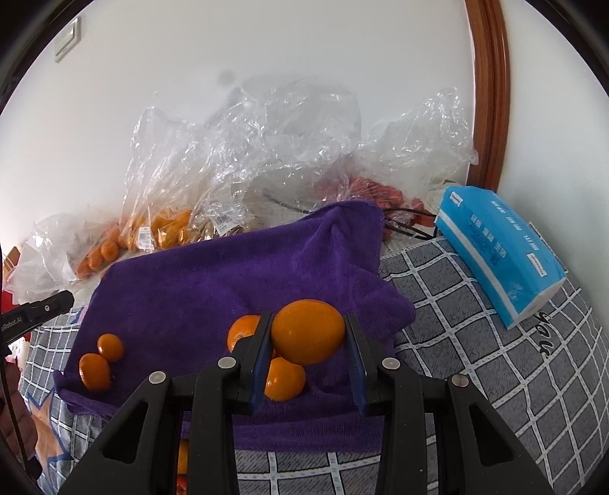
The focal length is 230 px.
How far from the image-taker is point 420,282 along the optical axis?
213 millimetres

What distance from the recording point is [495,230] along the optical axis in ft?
0.54

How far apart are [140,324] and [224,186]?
19.9 centimetres

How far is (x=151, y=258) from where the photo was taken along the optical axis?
25.7 centimetres

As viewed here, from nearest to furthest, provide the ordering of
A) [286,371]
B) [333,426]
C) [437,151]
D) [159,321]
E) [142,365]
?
1. [333,426]
2. [286,371]
3. [142,365]
4. [159,321]
5. [437,151]

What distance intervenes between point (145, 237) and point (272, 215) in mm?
223

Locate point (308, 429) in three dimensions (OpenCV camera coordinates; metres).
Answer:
(0.000, 0.097, 0.109)

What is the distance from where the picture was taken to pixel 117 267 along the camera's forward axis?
0.822ft

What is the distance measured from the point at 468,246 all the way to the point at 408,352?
0.13 meters

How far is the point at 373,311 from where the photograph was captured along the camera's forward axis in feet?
0.52

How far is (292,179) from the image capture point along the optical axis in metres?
0.26

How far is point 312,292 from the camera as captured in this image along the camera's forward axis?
22.4 centimetres

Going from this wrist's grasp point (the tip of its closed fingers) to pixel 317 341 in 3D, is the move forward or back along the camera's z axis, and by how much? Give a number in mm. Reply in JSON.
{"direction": "back", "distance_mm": 34}

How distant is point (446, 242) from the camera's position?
0.23 m

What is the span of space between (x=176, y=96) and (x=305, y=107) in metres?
0.27

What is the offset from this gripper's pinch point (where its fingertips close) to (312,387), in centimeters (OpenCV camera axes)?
(0.2, 5.5, 2.1)

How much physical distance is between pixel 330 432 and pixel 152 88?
50.0 centimetres

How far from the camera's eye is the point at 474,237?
189 millimetres

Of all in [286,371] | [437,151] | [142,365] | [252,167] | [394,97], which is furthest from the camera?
[394,97]

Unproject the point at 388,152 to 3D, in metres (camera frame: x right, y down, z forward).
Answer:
(0.119, -0.160, 0.310)

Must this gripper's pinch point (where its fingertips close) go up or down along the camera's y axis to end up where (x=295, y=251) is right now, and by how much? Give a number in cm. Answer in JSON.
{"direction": "up", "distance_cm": 4.6}

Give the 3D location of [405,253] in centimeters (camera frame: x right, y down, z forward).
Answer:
(10.6, -0.7, 24.1)

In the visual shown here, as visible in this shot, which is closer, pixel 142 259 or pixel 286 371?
pixel 286 371

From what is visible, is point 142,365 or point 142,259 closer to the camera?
point 142,365

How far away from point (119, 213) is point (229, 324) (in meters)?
0.41

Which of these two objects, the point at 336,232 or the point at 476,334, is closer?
the point at 476,334

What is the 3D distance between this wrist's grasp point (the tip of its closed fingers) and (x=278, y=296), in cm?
10.2
